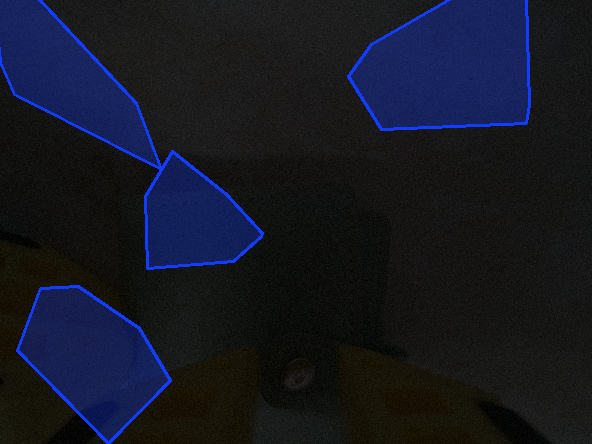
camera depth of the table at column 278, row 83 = 11 centimeters
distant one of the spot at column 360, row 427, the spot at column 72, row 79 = The spot at column 72, row 79
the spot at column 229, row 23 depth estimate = 11 centimeters
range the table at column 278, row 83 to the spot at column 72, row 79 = 7 centimeters
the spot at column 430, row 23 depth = 10 centimeters
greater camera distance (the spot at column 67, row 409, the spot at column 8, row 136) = The spot at column 8, row 136
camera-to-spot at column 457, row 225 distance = 11 centimeters
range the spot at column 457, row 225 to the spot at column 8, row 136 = 15 centimeters
